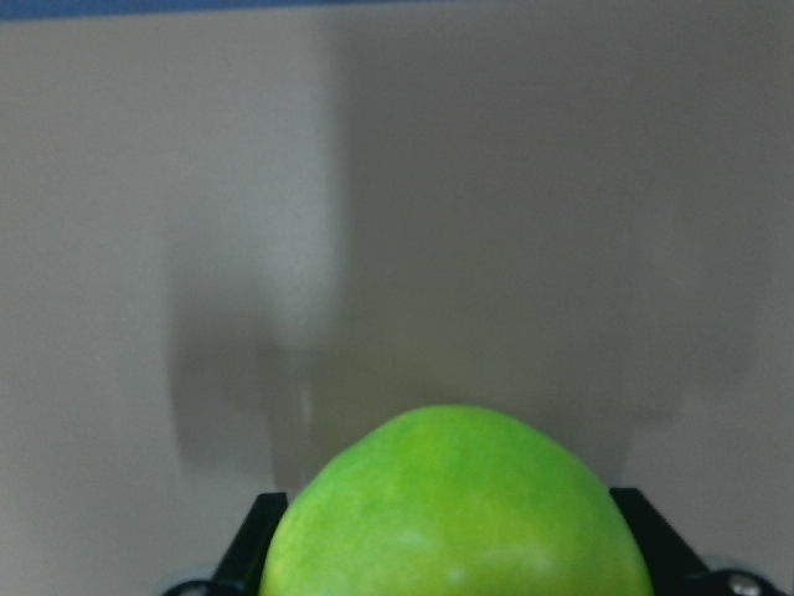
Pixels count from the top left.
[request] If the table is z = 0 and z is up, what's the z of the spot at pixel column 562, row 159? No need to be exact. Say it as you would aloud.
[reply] zero centimetres
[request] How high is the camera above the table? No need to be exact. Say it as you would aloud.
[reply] fourteen centimetres
